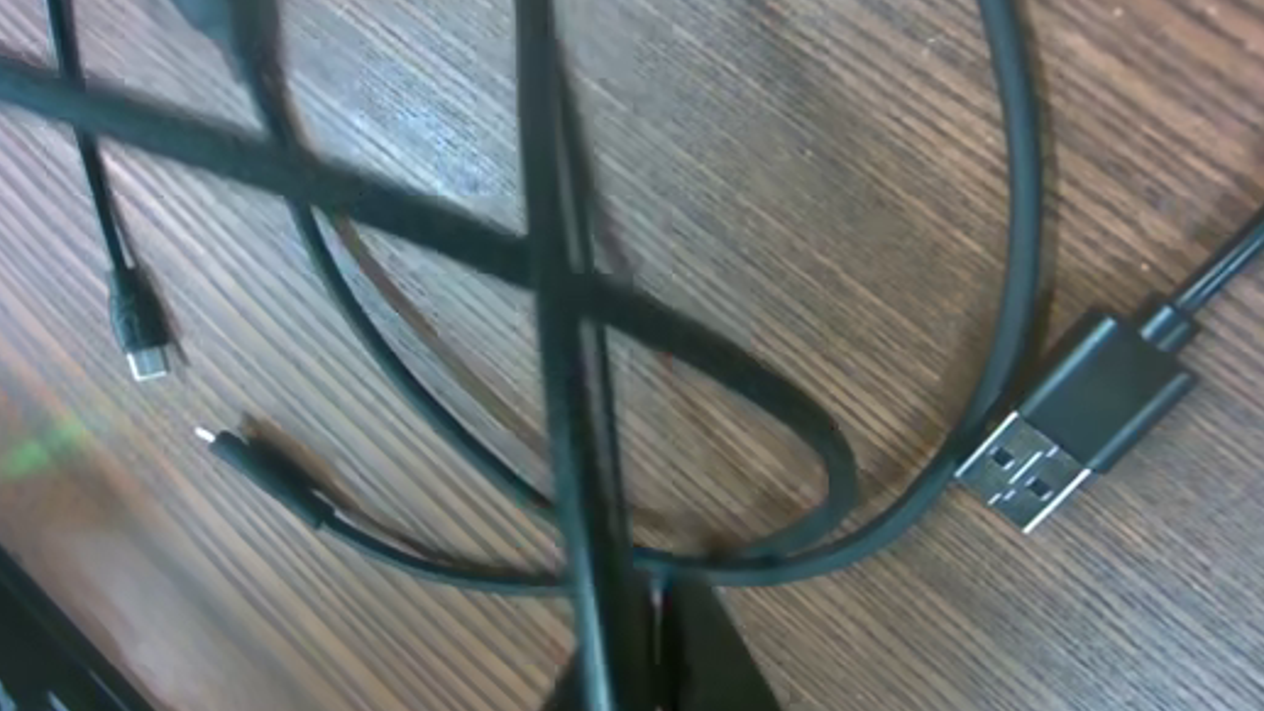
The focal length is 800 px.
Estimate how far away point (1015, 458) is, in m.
0.111
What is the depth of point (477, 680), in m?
0.195
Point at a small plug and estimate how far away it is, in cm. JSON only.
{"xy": [143, 333], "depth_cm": 20.4}
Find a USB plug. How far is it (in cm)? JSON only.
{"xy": [1116, 382], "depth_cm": 10.3}
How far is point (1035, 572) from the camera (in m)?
0.121
